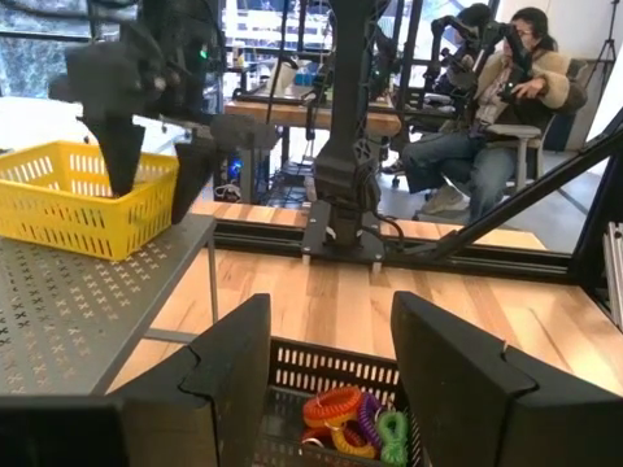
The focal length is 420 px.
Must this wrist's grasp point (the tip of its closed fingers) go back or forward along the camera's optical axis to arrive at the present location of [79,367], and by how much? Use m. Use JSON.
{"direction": "forward", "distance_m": 0.109}

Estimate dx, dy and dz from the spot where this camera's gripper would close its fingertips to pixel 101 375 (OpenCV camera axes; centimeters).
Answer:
(-11.7, 5.5, 10.6)

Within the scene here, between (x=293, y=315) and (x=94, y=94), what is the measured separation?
0.345 metres

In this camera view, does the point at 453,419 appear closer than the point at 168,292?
Yes

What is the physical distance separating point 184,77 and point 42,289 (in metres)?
0.179

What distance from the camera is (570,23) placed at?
146.67 inches

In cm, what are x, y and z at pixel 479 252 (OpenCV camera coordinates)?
(26.9, 3.0, 68.0)

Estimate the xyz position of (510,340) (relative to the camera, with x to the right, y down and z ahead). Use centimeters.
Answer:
(24.1, 13.0, 51.2)

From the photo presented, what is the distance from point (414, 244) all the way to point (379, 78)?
263 millimetres

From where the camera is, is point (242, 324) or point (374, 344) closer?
point (242, 324)

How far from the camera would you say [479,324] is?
535 millimetres

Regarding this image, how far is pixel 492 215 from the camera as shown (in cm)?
60.9

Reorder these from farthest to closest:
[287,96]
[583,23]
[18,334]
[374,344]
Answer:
[583,23] > [287,96] > [374,344] > [18,334]

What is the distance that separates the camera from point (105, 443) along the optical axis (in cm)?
3.5

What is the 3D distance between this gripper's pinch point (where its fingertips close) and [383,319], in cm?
44.0

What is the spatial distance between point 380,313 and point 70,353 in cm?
38.9

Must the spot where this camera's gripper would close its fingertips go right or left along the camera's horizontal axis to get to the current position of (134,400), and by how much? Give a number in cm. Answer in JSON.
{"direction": "left", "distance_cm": 2.2}

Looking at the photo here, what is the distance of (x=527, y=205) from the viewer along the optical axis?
593 mm

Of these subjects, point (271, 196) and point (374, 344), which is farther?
point (271, 196)

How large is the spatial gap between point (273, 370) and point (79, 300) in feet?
0.659

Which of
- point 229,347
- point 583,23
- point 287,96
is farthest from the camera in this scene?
point 583,23

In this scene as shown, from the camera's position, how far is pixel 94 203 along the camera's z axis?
0.941ft

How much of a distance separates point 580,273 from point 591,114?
13.334ft

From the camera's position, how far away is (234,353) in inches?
2.77

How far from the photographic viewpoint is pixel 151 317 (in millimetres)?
274

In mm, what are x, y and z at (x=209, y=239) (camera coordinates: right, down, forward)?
(-100, 6, 408)

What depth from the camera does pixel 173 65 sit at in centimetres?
28.5
